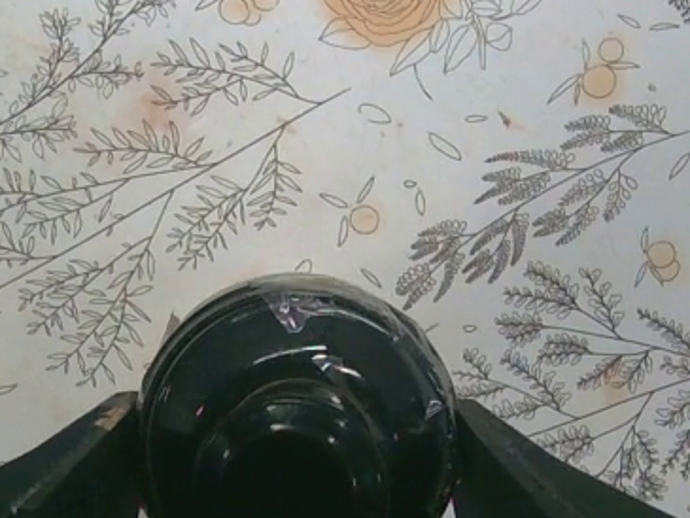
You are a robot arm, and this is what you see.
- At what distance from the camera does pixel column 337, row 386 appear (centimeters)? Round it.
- It's roughly 12 centimeters from the lens.
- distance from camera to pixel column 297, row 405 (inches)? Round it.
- Estimated at 4 inches.
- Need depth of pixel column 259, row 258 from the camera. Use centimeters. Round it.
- I'd say 23 centimeters.
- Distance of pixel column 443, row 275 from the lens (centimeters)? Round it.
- 24 centimeters or so.
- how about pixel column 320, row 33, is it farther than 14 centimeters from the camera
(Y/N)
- Y
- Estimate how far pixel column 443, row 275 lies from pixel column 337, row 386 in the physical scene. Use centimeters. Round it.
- Looks like 12 centimeters.
